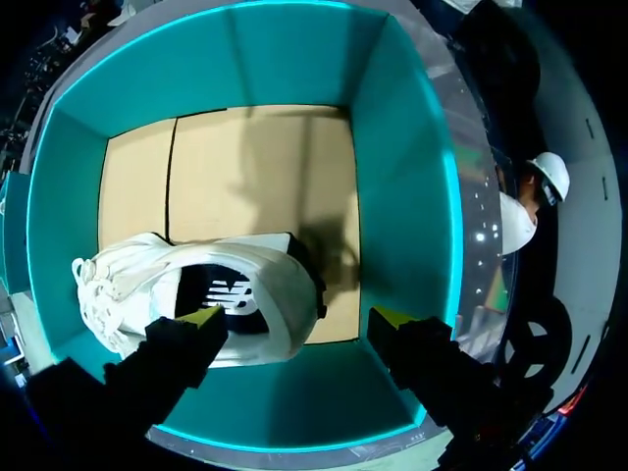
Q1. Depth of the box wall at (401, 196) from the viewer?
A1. It's 5.1 in away.

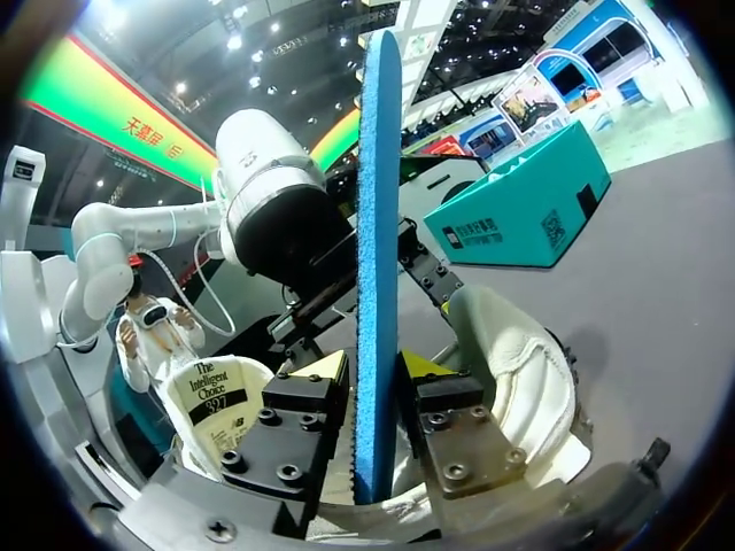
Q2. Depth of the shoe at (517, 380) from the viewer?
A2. It's 2.7 in away.

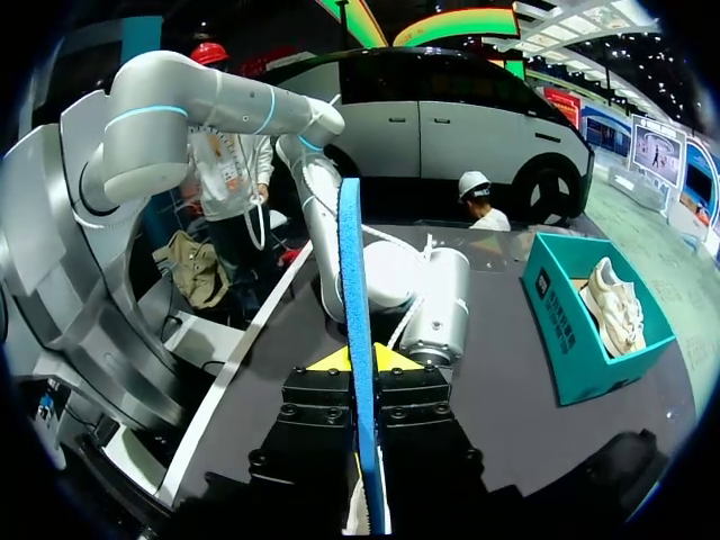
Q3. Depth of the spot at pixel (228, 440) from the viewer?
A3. It's 10.6 in away.

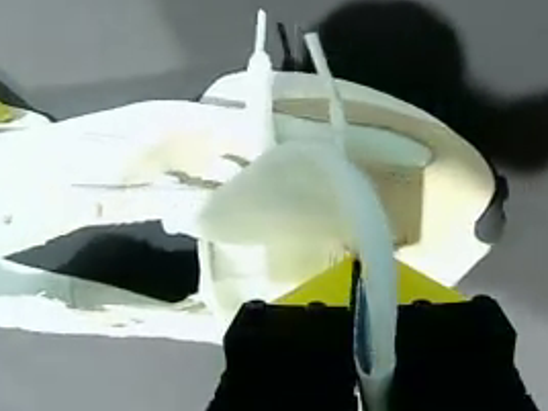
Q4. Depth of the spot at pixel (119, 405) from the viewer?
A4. It's 11.2 in away.

